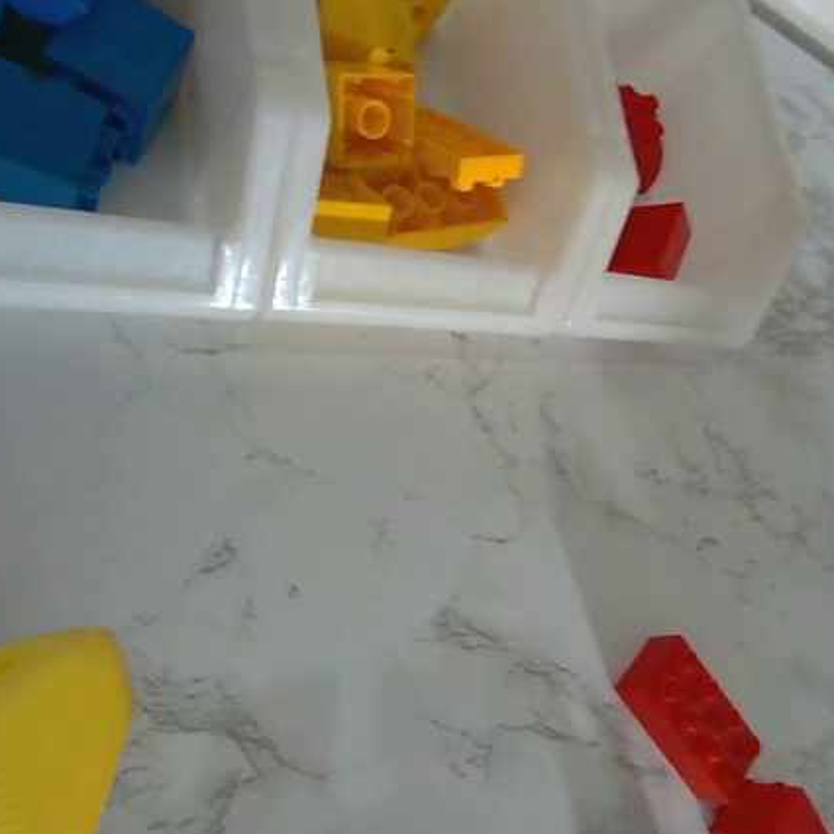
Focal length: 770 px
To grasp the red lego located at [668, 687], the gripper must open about 3.4 cm.
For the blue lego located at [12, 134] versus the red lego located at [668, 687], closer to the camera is the blue lego.
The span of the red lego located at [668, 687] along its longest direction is 6.3 cm.
